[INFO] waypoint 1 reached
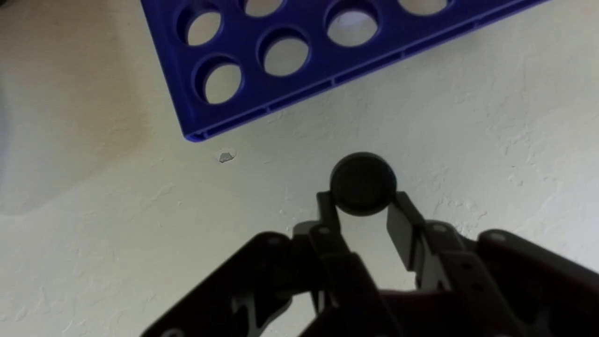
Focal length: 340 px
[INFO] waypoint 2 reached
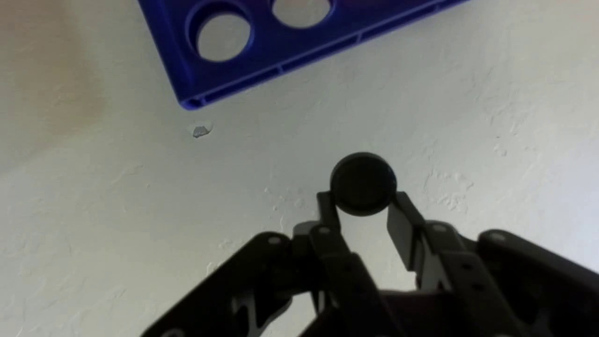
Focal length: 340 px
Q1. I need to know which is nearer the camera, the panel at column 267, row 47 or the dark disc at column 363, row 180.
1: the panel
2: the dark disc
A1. 1

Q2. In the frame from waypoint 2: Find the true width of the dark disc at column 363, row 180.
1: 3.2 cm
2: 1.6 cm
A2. 1

